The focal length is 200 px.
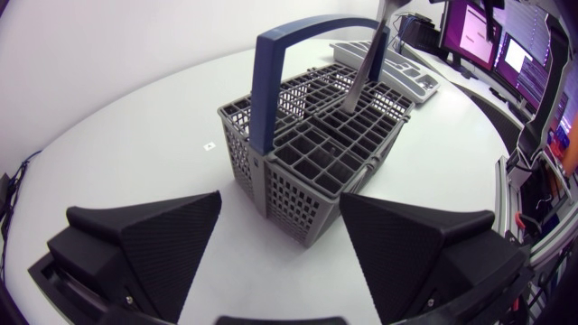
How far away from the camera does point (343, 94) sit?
23.3 centimetres

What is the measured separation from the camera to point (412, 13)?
3.439ft

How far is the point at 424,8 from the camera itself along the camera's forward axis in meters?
1.354

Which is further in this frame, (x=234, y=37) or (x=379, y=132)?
(x=234, y=37)

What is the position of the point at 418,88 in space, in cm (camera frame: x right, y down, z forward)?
(41.6, -17.6, 49.8)

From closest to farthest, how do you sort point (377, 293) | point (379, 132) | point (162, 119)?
point (377, 293)
point (379, 132)
point (162, 119)

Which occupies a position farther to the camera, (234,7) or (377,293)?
(234,7)

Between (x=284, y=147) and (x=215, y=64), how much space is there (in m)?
0.536

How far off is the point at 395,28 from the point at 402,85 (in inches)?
48.30

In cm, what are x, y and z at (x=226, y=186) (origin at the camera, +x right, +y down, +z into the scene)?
(-7.6, 5.5, 27.7)

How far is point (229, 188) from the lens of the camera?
0.275 metres

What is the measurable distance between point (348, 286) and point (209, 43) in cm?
71.3

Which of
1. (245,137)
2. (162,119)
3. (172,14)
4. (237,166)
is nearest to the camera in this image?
(245,137)

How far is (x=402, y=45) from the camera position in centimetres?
114.5

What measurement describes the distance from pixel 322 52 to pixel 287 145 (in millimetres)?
662

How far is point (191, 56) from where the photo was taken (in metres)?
0.571

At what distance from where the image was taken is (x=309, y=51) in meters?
0.703

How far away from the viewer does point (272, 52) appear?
4.28 inches

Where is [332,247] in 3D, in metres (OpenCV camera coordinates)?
(0.063, 0.121, 0.219)

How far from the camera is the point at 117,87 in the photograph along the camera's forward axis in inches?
17.47

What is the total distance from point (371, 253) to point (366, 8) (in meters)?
1.431

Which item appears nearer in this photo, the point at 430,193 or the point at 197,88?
the point at 430,193

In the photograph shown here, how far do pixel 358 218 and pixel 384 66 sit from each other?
63.9 cm
